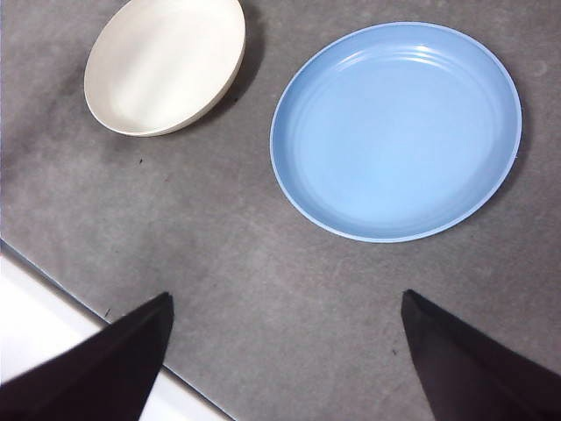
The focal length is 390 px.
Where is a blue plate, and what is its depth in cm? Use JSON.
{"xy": [397, 131], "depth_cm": 34.5}
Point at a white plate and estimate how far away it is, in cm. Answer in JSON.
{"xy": [166, 66], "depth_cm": 45.2}
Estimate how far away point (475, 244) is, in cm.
30.2
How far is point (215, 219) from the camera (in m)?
0.377
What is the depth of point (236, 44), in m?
0.420
